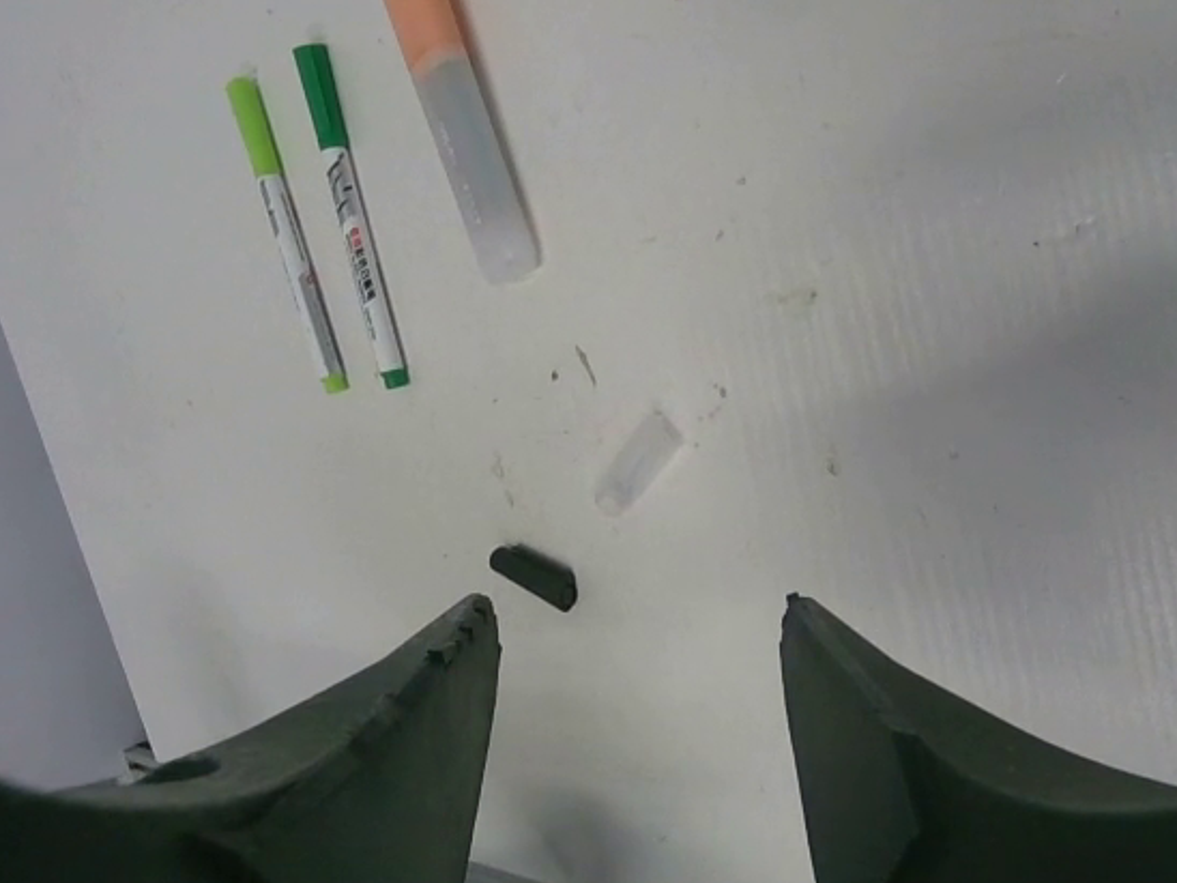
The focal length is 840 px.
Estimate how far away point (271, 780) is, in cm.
6.6
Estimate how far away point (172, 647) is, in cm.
62.6
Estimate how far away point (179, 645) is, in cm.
61.6
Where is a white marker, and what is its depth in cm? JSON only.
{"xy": [312, 56], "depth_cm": 32.8}
